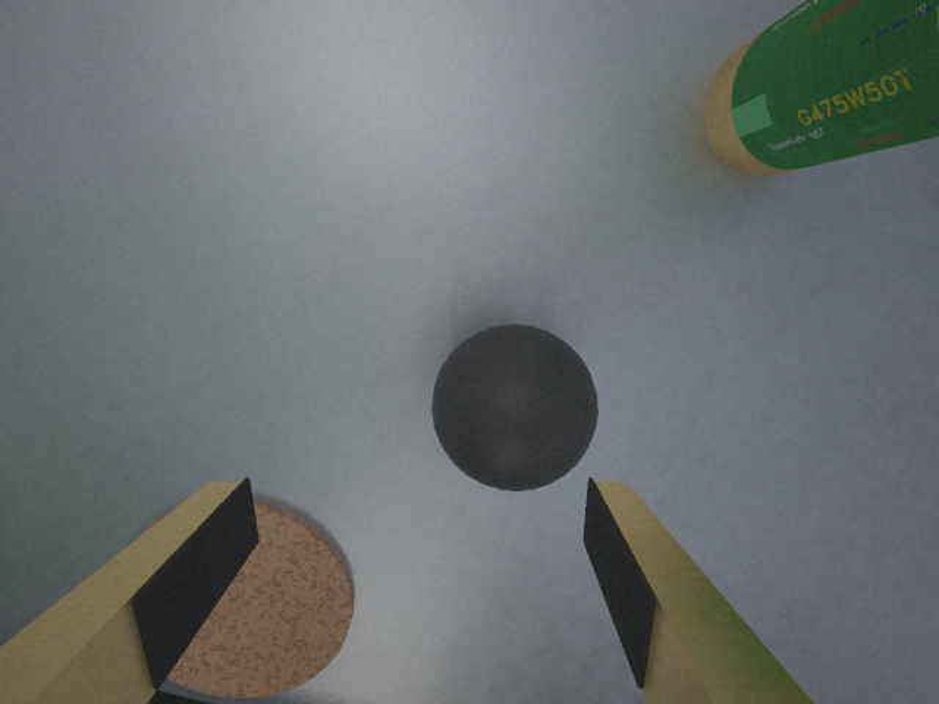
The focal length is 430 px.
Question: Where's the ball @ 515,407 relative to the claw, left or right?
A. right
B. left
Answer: A

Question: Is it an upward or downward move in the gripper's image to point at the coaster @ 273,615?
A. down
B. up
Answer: A

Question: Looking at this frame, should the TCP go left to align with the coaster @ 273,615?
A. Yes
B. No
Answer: A

